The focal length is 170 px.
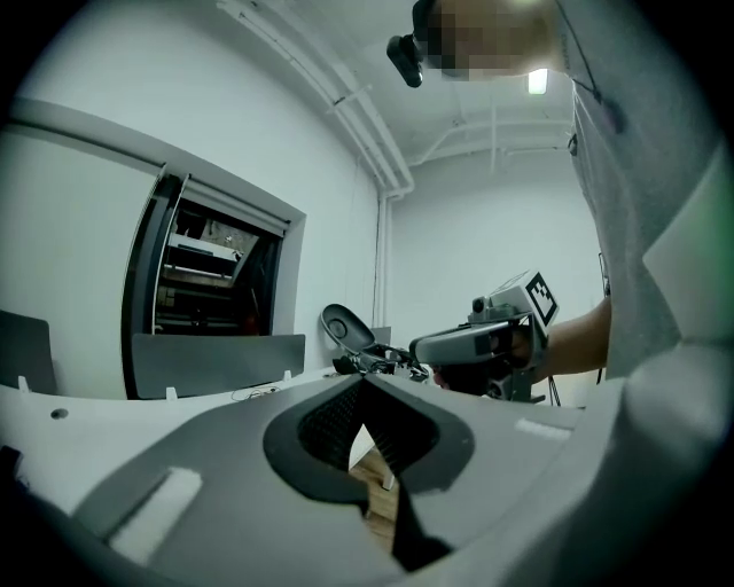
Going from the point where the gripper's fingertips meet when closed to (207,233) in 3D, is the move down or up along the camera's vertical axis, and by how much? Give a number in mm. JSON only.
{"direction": "up", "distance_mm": 398}

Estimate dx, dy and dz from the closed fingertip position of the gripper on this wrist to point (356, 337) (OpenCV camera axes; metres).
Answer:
(-0.073, 0.308, 1.192)

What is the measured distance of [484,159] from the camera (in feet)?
5.890

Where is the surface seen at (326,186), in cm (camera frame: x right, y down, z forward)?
(-31.1, -85.2, 126.9)

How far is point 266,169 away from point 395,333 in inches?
78.79

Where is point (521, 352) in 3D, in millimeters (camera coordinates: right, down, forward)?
(169, 67, 143)

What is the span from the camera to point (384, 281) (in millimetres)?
2065

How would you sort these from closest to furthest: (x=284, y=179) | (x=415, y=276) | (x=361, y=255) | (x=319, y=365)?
(x=284, y=179)
(x=319, y=365)
(x=361, y=255)
(x=415, y=276)

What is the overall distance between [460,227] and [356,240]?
1291 mm

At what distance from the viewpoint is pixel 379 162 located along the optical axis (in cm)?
166.4

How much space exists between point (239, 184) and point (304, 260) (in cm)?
59.4

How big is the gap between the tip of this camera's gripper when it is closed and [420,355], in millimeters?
82

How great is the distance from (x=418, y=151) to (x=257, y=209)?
2.489 meters

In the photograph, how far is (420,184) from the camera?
7.251 feet

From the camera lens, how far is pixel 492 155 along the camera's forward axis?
4.735ft

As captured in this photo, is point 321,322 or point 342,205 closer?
point 321,322

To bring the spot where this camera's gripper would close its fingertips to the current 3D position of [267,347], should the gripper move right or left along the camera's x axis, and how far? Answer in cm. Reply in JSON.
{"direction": "left", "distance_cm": 48.0}

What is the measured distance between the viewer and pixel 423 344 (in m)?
0.171

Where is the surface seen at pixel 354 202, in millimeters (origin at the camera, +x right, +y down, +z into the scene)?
(-97, -902, 1650)

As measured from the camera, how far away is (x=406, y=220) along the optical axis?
2.224m

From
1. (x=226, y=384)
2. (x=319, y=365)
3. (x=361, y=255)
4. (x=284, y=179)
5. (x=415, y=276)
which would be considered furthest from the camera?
(x=415, y=276)

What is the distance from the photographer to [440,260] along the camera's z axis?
1942mm

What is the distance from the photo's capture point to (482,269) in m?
1.702

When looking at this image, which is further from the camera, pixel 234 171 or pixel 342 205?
pixel 342 205

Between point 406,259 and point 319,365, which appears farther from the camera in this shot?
point 406,259

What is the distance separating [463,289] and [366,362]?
141.5 cm

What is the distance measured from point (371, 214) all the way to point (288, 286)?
1.367m
